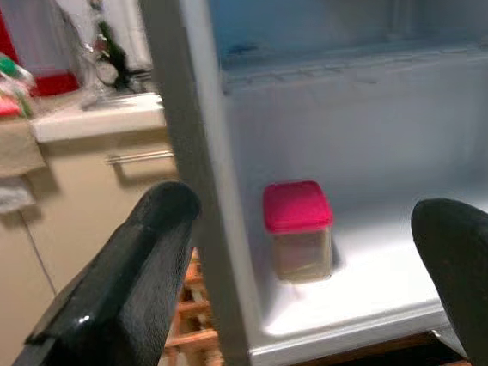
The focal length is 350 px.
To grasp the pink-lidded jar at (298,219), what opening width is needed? 5 centimetres
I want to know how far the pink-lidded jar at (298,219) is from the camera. 32 centimetres
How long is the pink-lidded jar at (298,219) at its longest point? 10 centimetres
